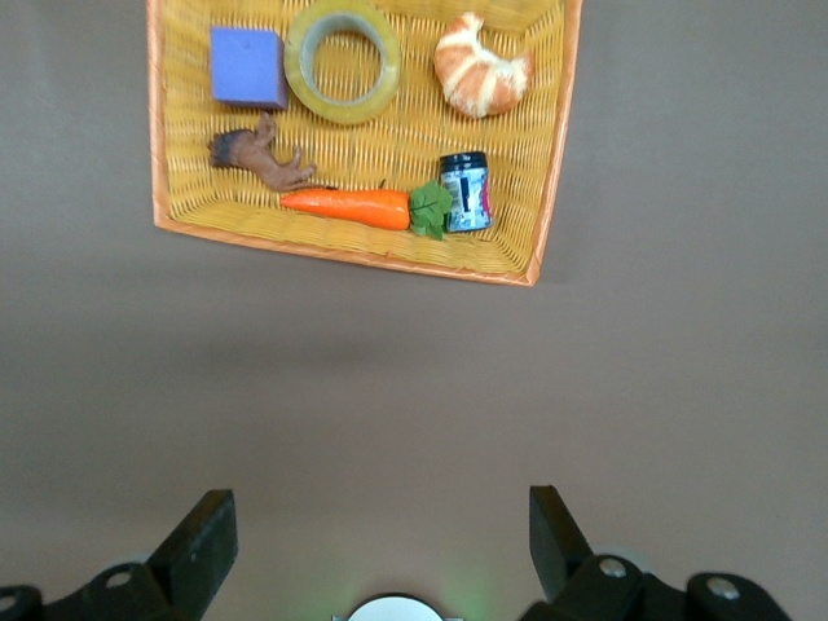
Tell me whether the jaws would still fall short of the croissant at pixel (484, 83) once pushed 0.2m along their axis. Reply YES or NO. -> YES.
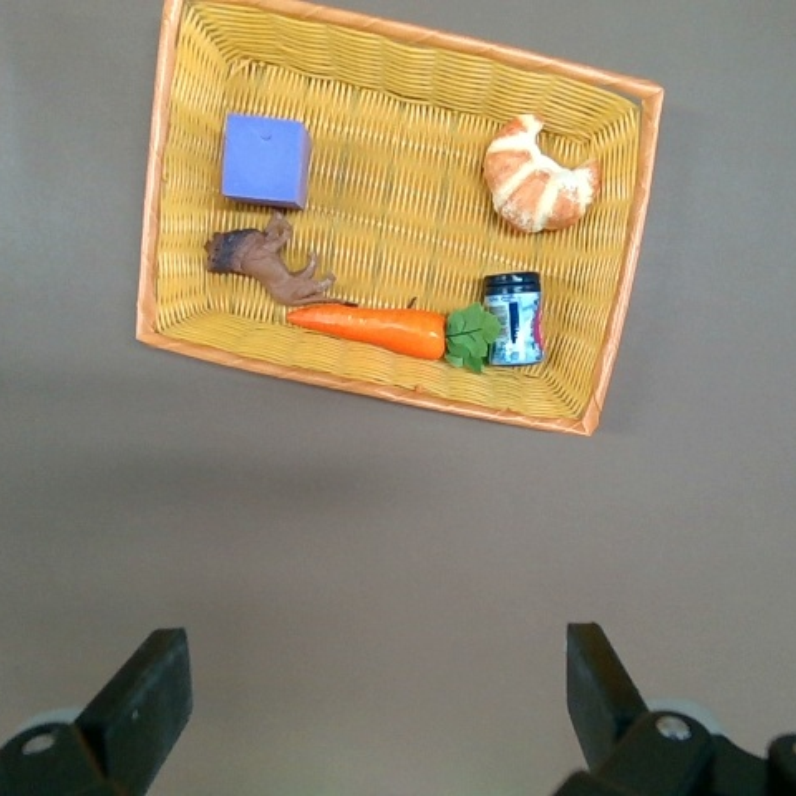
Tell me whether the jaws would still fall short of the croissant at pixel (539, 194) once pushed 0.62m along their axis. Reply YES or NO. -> NO.
